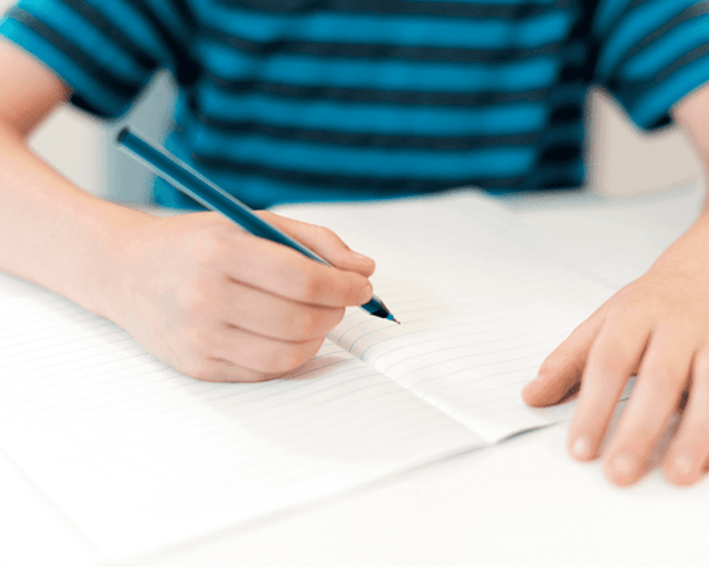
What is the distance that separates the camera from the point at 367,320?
17.0 inches

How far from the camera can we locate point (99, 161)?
1.06 m

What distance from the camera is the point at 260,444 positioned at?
32 cm

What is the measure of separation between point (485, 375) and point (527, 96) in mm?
483

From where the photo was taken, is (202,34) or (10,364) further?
(202,34)

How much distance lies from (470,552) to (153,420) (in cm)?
16

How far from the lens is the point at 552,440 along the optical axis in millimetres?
342

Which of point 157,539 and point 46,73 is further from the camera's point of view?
point 46,73

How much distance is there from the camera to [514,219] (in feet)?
2.03

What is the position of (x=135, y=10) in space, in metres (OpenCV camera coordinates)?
(-0.20, -0.25, 0.68)

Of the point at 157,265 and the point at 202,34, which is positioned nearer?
the point at 157,265

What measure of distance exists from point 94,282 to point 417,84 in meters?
0.45

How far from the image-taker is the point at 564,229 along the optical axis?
62cm

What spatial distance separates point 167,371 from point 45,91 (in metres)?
0.37

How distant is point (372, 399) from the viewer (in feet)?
1.18

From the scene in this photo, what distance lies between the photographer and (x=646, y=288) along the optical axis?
0.40m

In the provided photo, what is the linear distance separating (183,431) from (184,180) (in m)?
0.11

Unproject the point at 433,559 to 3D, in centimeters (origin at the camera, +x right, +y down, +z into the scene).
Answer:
(3, 10, 26)

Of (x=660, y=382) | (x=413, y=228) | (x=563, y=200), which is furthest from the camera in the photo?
(x=563, y=200)

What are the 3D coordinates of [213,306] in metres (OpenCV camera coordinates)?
(-0.07, 0.01, 0.36)

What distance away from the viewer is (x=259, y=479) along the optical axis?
0.30 m

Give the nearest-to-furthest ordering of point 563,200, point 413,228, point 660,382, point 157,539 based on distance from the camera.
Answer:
1. point 157,539
2. point 660,382
3. point 413,228
4. point 563,200

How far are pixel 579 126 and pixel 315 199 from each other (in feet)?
1.06
